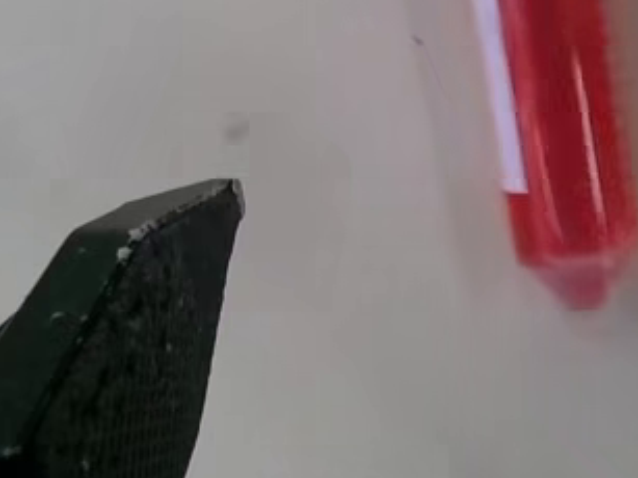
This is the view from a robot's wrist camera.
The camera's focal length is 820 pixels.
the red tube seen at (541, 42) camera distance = 0.156 m
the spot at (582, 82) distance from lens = 0.157 m
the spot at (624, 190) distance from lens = 0.166 m
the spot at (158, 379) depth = 0.081 m
